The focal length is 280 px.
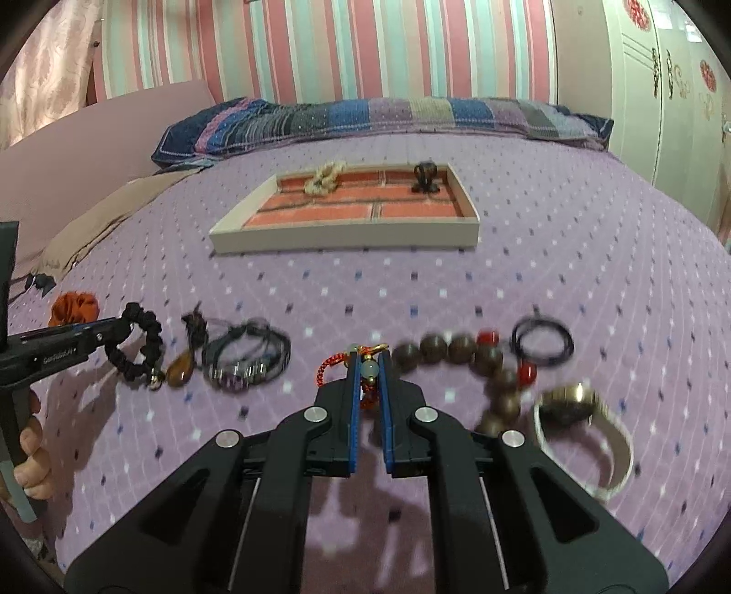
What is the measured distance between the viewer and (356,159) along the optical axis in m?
0.65

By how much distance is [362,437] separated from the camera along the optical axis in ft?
0.49

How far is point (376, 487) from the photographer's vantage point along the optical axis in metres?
0.12

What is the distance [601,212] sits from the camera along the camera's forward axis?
36.1cm

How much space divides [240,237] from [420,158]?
1.573 feet

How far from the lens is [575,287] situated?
9.00 inches

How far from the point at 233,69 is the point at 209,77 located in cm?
21.1

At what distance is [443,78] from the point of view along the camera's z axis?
1266mm

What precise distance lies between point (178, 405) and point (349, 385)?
0.17 meters

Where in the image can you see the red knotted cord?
[328, 362]

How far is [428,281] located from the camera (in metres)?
0.26

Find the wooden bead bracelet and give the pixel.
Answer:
(462,357)

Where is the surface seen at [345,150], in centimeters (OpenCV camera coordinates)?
(-5.9, -42.3, 77.2)

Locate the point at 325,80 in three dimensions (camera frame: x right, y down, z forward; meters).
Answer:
(-0.236, -1.276, 1.355)

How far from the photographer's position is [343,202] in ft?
1.40

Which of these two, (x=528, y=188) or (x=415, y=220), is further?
(x=528, y=188)

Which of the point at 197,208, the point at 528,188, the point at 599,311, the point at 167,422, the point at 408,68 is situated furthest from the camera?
the point at 408,68

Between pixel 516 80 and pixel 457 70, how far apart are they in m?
0.38
